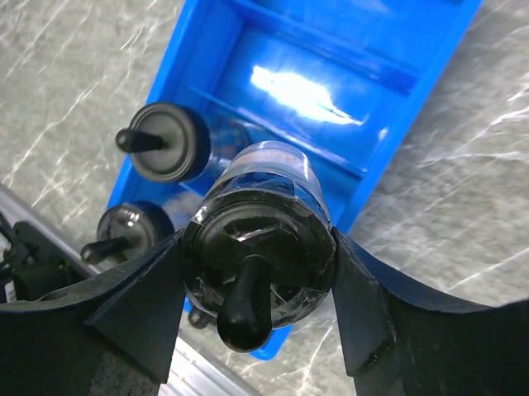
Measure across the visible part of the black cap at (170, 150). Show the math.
Actual size ≈ 5.9 cm
Edges: (159, 102), (178, 180)
Size in pixels = √((178 − 159)² + (180 − 102)²) = 80 px
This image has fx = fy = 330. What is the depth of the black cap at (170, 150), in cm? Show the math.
Distance = focal length × actual size / size in pixels = 330 × 5.9 / 80 = 24.3 cm
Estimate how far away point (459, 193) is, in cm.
29.0
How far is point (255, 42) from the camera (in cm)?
32.6
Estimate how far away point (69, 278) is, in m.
0.415
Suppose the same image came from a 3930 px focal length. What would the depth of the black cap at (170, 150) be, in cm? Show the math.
Distance = focal length × actual size / size in pixels = 3930 × 5.9 / 80 = 289.8 cm
